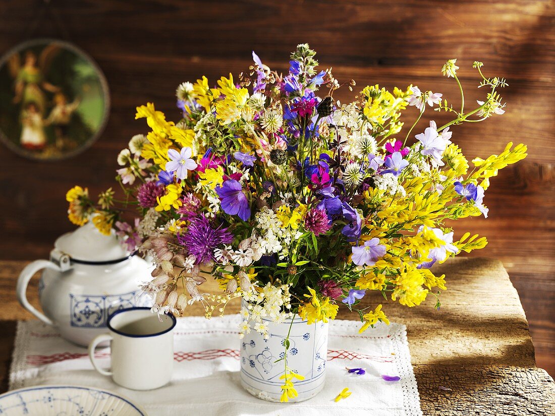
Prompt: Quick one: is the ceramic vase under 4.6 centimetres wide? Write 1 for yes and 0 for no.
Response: 0

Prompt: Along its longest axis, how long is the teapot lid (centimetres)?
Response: The estimated length of the teapot lid is 9.1 centimetres.

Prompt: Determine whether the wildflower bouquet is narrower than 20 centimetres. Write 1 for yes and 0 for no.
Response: 0

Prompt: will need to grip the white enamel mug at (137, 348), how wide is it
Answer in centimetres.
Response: Side to side, the width of the white enamel mug at (137, 348) is about 9.2 centimetres.

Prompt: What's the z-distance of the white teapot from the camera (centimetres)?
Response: The white teapot sits 104.7 centimetres from the camera.

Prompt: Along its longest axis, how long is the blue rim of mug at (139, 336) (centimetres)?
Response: Along its longest axis, the blue rim of mug at (139, 336) measures 7.9 centimetres.

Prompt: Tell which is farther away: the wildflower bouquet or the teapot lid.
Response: Between the wildflower bouquet and the teapot lid, the one lying at greater depth is the teapot lid.

